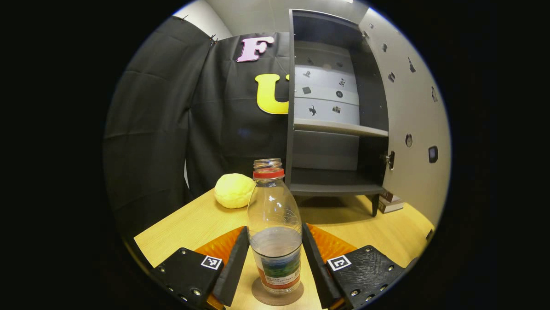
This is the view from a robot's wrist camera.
What's the straight distance from the point at [163, 215] over to the point at [174, 137]?
(A) 97 centimetres
(B) 204 centimetres
(C) 141 centimetres
(D) 67 centimetres
Answer: D
How far off is the point at [269, 122] from whoever took this picture?
(A) 55 centimetres
(B) 88 centimetres
Answer: B
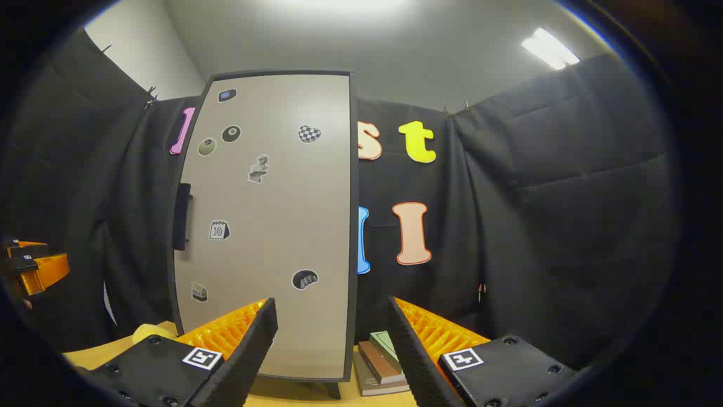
What's the straight distance from the point at [263, 138] over to the point at [339, 248]?
(A) 53 centimetres
(B) 29 centimetres
Answer: B
How far off is the point at [455, 170] from whoever took this picture?
(A) 103 centimetres
(B) 175 centimetres
Answer: A
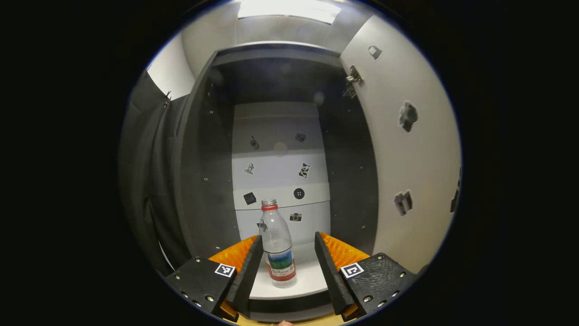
What's the straight distance from the point at [180, 145] over to the point at [331, 208]?
(A) 51 centimetres
(B) 31 centimetres
Answer: A
How far off is the point at [312, 251] from whoever took this picture?
(A) 40 centimetres
(B) 22 centimetres
Answer: A
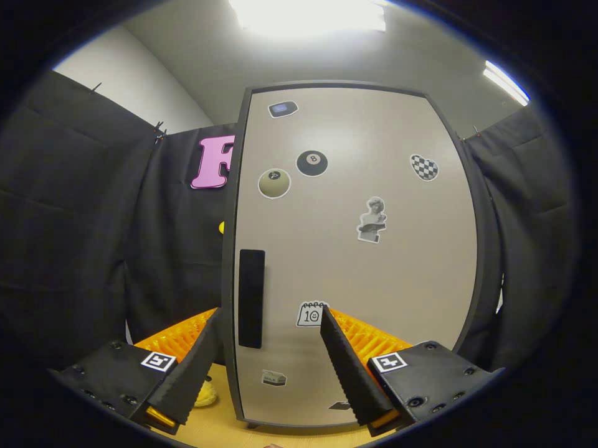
What's the straight distance from the point at [390, 144] over to the point at [294, 125]?
(A) 9 centimetres
(B) 25 centimetres
(C) 15 centimetres
Answer: C
How far off is the point at [396, 176] from whoever took this picture?
(A) 85 centimetres
(B) 25 centimetres
(C) 46 centimetres
(D) 158 centimetres
Answer: B
